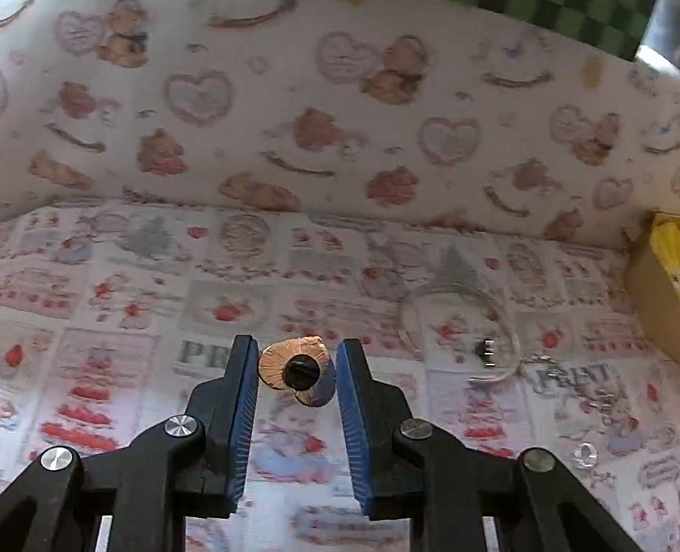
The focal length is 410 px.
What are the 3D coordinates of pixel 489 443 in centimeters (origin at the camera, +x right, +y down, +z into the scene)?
(6.8, 7.5, 16.6)

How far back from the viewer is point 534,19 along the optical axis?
13.3 centimetres

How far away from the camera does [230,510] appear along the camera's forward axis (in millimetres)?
69

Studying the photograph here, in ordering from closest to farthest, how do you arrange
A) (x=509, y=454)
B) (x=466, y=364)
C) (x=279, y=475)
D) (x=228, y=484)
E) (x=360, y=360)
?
(x=228, y=484)
(x=360, y=360)
(x=279, y=475)
(x=509, y=454)
(x=466, y=364)

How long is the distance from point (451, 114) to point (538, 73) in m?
0.05

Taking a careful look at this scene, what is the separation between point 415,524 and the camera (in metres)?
0.07

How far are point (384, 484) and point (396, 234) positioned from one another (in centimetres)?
18.2

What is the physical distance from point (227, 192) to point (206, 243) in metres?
0.03

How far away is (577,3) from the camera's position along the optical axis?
124 millimetres

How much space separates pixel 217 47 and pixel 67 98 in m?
0.09

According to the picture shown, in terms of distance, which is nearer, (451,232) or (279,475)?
(279,475)

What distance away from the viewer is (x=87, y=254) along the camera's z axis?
196 mm

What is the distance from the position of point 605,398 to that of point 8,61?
37.1cm

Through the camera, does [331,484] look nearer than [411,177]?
Yes

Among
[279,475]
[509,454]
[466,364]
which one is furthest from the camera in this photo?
[466,364]

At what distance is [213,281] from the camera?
19.8 cm

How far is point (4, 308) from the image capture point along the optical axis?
0.17 m

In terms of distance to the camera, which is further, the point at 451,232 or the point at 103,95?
the point at 451,232

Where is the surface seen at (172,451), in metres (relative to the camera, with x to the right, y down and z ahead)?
(-0.032, 0.035, 0.071)

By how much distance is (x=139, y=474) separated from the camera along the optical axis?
63 mm

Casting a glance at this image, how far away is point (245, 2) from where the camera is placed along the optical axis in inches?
5.70

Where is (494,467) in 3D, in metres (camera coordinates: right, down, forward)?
(0.033, 0.040, 0.076)
